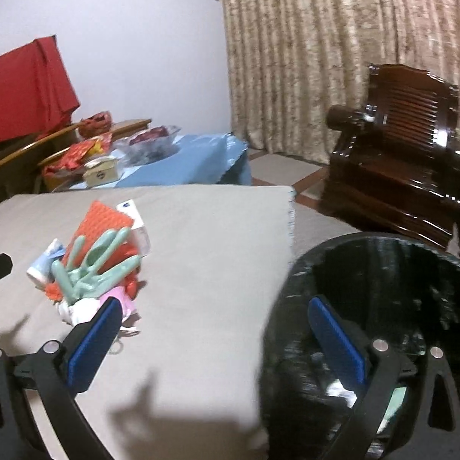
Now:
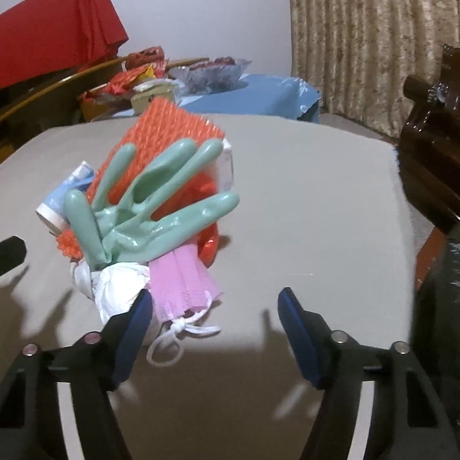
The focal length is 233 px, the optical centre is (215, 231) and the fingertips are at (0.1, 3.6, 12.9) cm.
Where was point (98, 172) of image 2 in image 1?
[67, 248]
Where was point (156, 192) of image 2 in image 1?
[98, 259]
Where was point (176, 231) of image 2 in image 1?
[110, 279]
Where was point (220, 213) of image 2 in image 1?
[131, 268]
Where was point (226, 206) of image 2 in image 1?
[134, 264]
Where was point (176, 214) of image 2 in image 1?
[109, 270]
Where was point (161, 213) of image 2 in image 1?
[102, 270]
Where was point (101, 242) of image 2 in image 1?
[73, 288]
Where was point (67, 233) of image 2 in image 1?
[50, 285]
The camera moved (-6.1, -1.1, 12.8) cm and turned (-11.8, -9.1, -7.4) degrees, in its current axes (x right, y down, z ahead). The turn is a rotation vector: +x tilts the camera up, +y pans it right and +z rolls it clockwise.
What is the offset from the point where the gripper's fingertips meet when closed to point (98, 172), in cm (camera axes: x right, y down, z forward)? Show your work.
Same point in image 1: (67, 248)
Lens distortion: too large to triangulate
Depth: about 15.5 cm
Right of the camera: about -8.8 cm
Down from the camera: about -4.4 cm
Offset = (right, down, depth) - fingertips = (-8.8, -4.4, 15.5) - (0.1, 3.6, 12.9) = (-8.9, -8.0, 2.6) cm
If I closed now, would that point be between the fingertips? no
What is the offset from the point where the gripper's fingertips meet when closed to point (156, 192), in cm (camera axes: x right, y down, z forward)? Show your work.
Same point in image 1: (98, 259)
Lens distortion: too large to triangulate
Depth: about 13.9 cm
Right of the camera = (x - centre x) * depth / focal length = (156 - 215) * 13.9 / 233 = -3.5 cm
Down from the camera = (y - centre y) * depth / focal length = (192 - 231) * 13.9 / 233 = -2.3 cm
Offset = (right, down, depth) - fingertips = (-3.5, -2.3, 13.9) - (0.1, 3.6, 12.9) = (-3.6, -5.9, 1.0) cm
If I closed now, would that point be between the fingertips? no
